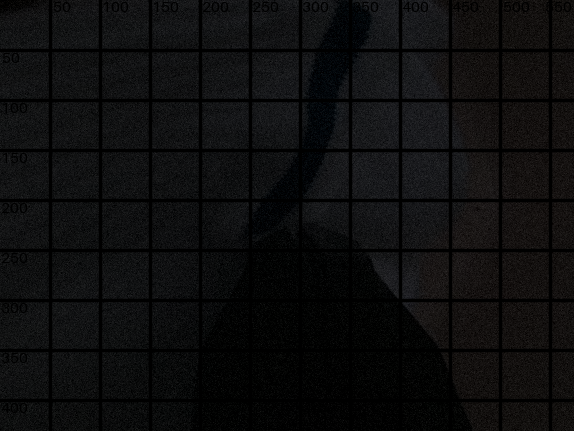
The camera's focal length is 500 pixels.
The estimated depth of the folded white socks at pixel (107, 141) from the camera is 0.064 meters.
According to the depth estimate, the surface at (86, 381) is 0.072 meters from the camera.
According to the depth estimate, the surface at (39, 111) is 0.057 meters from the camera.
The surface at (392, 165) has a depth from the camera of 0.099 meters.
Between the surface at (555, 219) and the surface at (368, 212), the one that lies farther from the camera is the surface at (555, 219).
